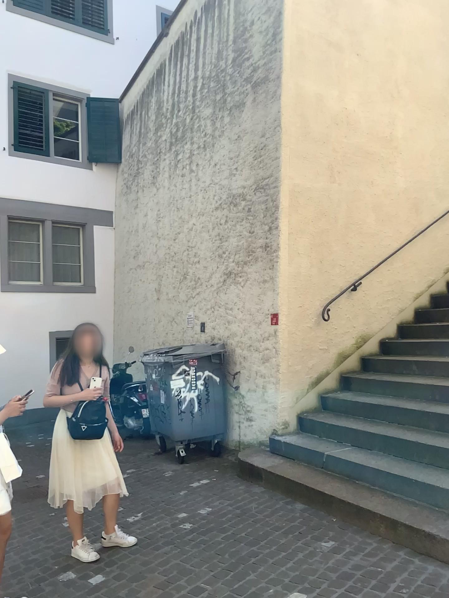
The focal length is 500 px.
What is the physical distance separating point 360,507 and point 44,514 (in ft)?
8.97

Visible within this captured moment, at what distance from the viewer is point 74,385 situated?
3512mm

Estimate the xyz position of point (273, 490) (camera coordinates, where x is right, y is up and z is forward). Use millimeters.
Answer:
(418, -1678, 4332)

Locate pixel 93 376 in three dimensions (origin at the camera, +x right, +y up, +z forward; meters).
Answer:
(-0.94, -0.56, 3.57)

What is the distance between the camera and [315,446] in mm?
4555

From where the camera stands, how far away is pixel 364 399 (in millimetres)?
4918

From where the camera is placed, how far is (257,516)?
3.83 m

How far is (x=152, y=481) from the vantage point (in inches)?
196

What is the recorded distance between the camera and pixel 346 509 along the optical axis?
12.3 feet

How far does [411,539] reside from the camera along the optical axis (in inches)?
124

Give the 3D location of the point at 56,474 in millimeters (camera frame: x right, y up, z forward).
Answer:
(-1148, -1201, 3389)

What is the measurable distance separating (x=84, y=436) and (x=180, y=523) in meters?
1.03

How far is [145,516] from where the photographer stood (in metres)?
4.06

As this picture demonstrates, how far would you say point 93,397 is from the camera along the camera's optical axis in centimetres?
358
